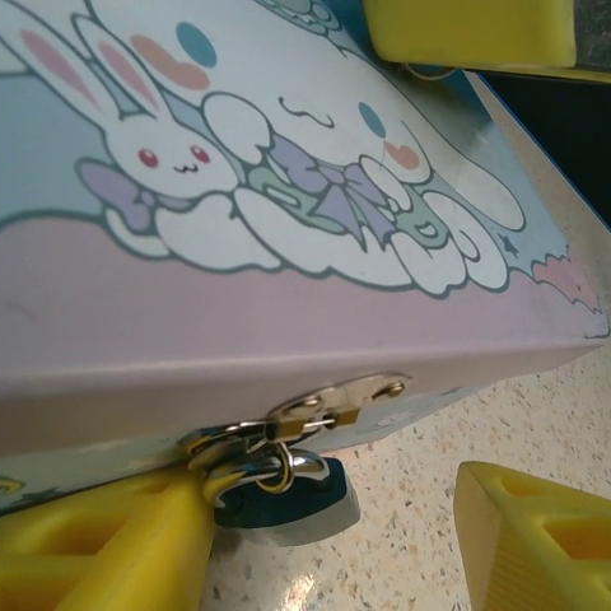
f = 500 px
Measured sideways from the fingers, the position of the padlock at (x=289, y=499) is 7 mm to the left.
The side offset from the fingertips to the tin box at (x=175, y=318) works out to 13 mm to the left.
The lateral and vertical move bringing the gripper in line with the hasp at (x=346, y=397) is 2 mm to the right and 33 mm up.
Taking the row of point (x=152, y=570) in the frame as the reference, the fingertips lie above it.
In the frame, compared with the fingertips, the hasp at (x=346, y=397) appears higher.
